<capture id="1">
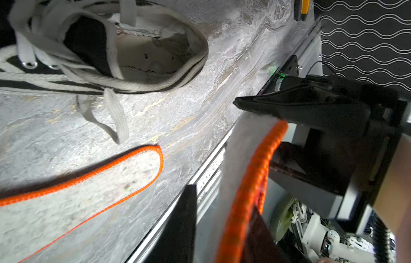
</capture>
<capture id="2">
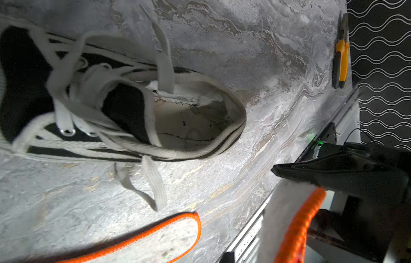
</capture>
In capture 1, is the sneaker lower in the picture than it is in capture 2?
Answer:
no
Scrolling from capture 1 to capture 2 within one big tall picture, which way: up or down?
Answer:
up
